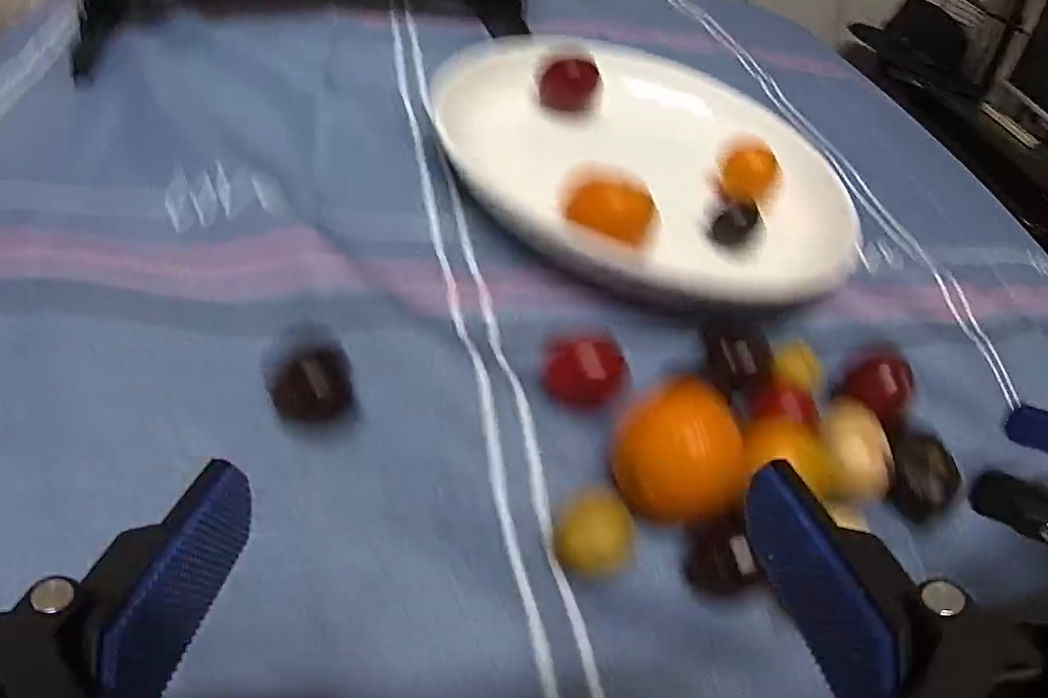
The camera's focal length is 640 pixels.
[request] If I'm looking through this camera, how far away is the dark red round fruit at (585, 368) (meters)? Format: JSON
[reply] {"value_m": 0.227}
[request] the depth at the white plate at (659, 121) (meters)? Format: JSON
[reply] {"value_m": 0.420}
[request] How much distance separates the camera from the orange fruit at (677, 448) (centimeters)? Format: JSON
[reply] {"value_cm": 18.9}
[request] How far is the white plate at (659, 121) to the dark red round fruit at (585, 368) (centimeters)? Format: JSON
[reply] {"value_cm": 25.4}
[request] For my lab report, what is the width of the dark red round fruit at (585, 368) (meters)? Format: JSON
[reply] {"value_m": 0.031}
